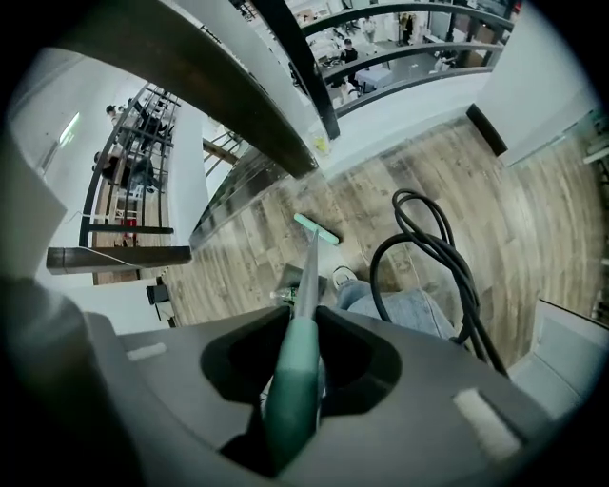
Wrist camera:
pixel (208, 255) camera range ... 116.3 centimeters
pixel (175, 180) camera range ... 140.5 centimeters
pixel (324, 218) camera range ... 76.5 centimeters
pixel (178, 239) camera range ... 124.0 centimeters
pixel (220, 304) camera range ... 111.4 centimeters
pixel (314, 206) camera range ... 78.7 centimeters
